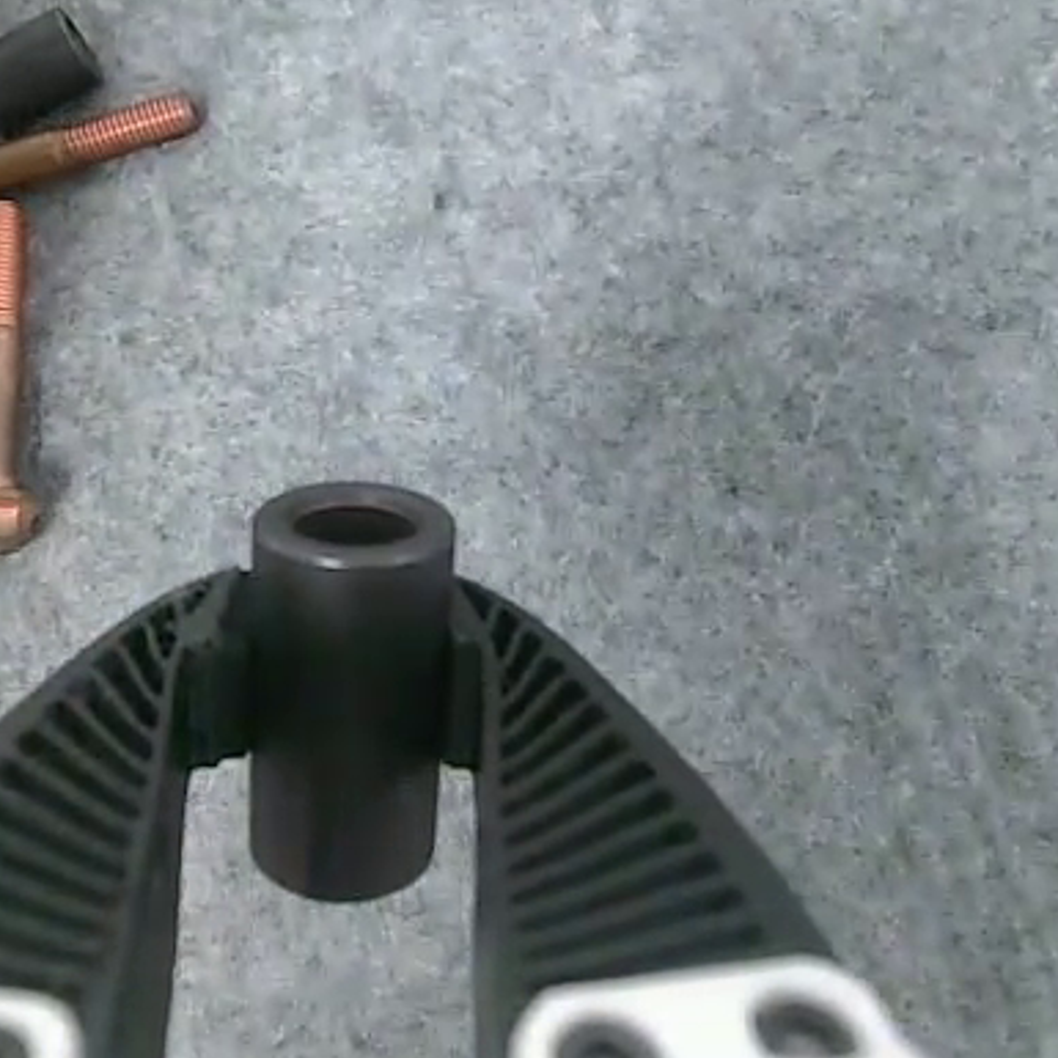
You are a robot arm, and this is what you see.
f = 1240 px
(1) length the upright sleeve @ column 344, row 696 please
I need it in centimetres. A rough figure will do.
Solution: About 4 cm
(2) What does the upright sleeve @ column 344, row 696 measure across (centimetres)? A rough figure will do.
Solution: About 2 cm
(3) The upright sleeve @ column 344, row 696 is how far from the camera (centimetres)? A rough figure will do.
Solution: About 11 cm
